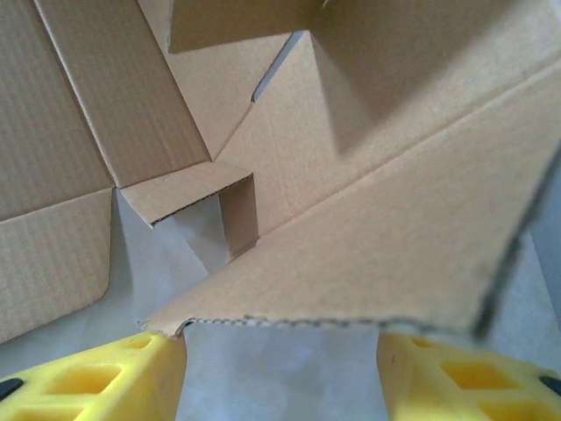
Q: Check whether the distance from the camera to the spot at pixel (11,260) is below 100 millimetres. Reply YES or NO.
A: NO.
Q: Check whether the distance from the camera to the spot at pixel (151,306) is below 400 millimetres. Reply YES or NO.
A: YES.
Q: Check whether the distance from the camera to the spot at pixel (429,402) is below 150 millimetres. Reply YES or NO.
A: YES.
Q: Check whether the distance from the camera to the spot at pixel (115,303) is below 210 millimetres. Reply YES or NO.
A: YES.
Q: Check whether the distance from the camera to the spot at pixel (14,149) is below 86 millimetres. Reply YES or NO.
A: NO.
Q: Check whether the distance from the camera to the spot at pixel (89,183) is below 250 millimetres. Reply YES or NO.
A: YES.
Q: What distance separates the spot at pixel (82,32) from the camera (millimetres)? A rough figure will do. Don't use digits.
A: One hundred seventy-two millimetres.
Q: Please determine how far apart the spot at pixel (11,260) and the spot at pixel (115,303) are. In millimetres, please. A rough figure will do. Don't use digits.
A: Forty-four millimetres.
